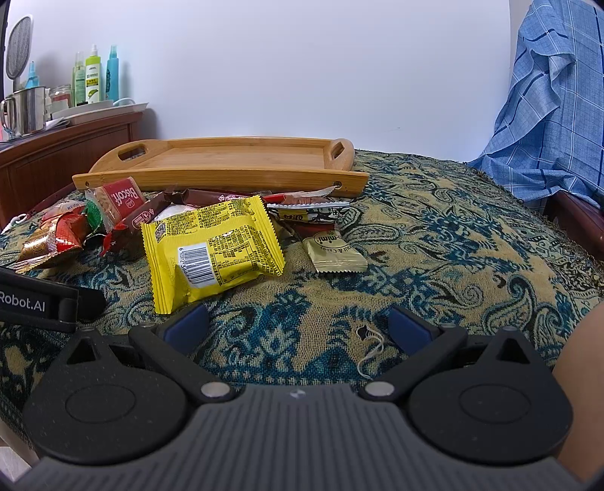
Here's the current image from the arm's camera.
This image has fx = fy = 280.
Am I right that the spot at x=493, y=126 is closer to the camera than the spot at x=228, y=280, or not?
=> No.
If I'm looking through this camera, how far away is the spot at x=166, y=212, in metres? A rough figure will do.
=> 0.21 meters.
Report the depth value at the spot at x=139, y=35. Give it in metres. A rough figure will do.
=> 0.56 meters.
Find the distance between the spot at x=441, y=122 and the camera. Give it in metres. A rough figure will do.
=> 0.64 meters.
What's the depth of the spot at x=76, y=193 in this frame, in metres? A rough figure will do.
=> 0.32 meters.
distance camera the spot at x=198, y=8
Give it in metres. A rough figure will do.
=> 0.53 meters.
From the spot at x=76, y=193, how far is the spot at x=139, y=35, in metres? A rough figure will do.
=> 0.60 meters.
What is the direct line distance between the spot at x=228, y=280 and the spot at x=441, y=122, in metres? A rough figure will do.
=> 0.73 meters.
